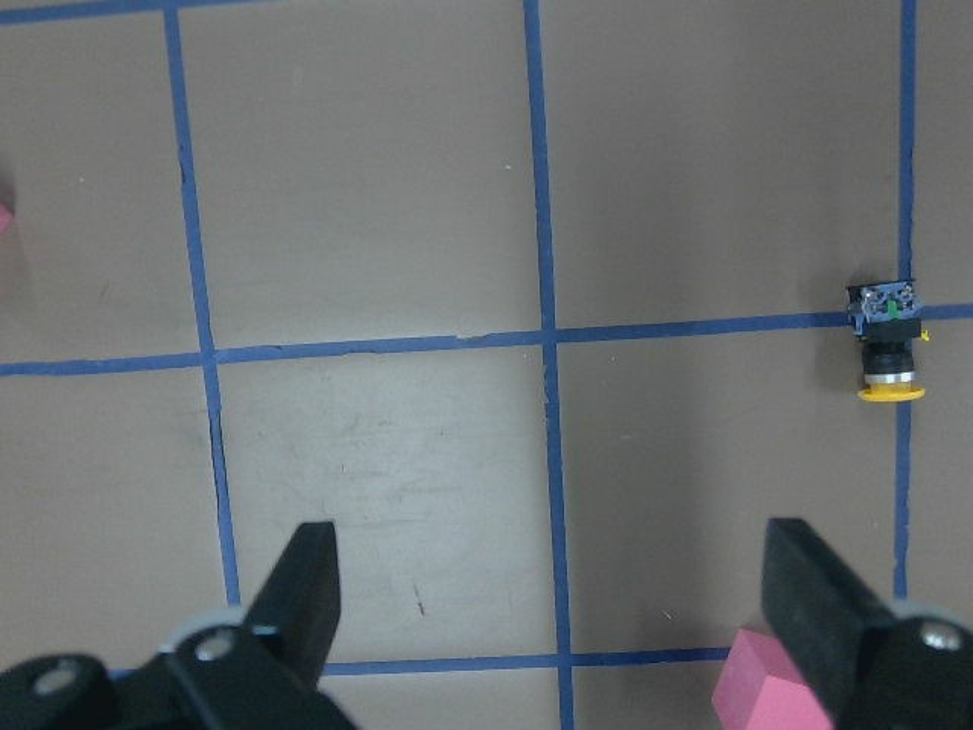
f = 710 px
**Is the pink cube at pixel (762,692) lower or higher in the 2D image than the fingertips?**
lower

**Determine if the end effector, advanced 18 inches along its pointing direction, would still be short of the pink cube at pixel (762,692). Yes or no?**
no

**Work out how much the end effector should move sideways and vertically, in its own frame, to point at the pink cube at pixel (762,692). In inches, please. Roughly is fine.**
6 inches to the right and 9 inches down

